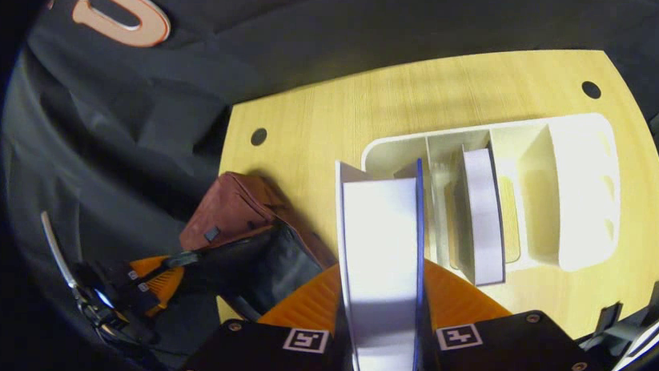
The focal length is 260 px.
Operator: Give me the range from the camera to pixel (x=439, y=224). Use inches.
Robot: 16.1 inches
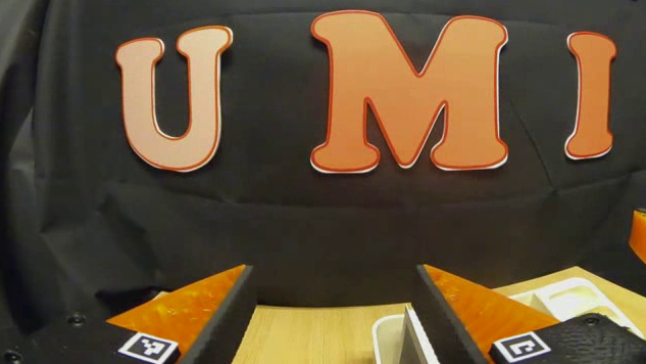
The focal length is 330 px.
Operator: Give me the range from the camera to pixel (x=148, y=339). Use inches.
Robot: 3.1 inches
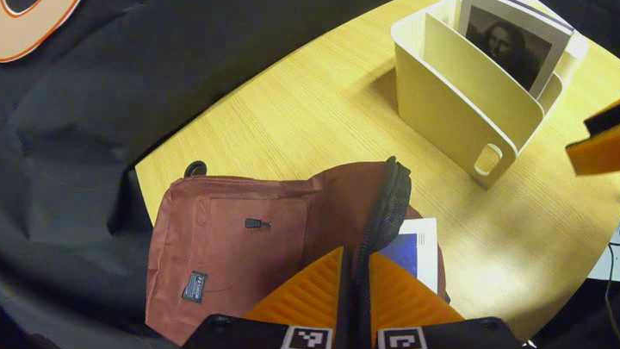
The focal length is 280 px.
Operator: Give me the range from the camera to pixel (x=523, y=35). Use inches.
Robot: 8.9 inches
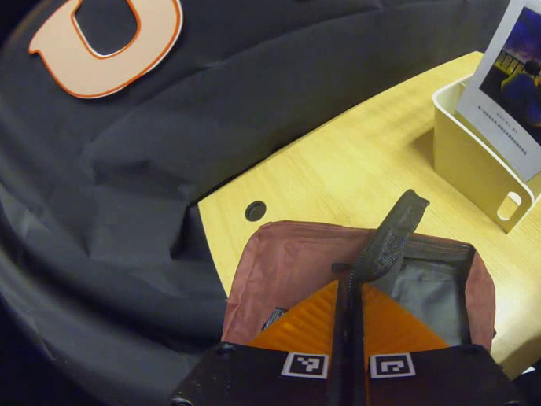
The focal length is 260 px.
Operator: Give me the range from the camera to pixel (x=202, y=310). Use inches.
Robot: 21.0 inches
